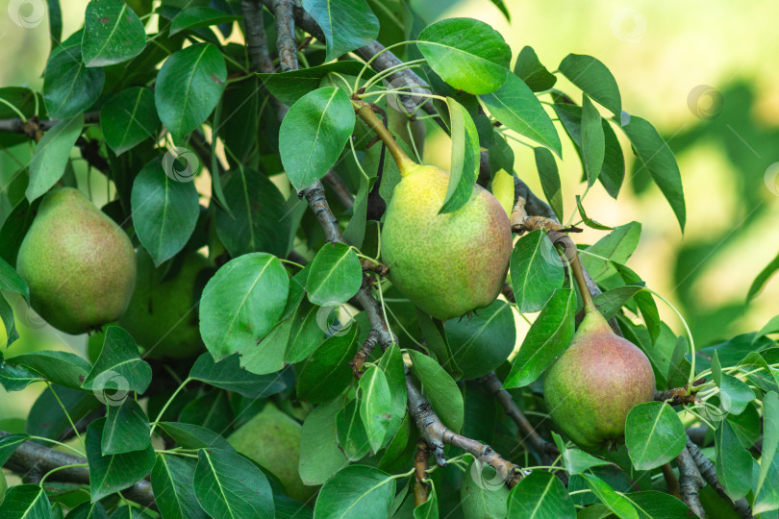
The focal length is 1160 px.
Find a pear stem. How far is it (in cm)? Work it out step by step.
Position in the image: (387, 139)
Edges: (359, 102), (411, 170)
Size in the image = sqrt((411 - 359)^2 + (170 - 102)^2) = 86 px
True size ≈ 4.3 cm
Distance = focal length * true size / size in the image = 1160 * 4.3 / 86 = 58.0 cm
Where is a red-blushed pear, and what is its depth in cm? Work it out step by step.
Position in the image: (440, 241)
Edges: (365, 105), (479, 307)
Size in the image = sqrt((479 - 365)^2 + (307 - 105)^2) = 232 px
True size ≈ 11.1 cm
Distance = focal length * true size / size in the image = 1160 * 11.1 / 232 = 55.5 cm
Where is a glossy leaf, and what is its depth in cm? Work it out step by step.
Position in the image: (461, 158)
Edges: (458, 209), (463, 106)
Size in the image = sqrt((463 - 458)^2 + (209 - 106)^2) = 103 px
True size ≈ 4.7 cm
Distance = focal length * true size / size in the image = 1160 * 4.7 / 103 = 52.9 cm
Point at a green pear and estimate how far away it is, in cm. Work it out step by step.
Position in the image: (76, 262)
Edges: (57, 189), (93, 328)
Size in the image = sqrt((93 - 57)^2 + (328 - 189)^2) = 144 px
True size ≈ 8.4 cm
Distance = focal length * true size / size in the image = 1160 * 8.4 / 144 = 67.7 cm
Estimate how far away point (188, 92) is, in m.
0.66
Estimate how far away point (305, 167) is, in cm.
55.3
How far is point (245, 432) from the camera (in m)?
0.76
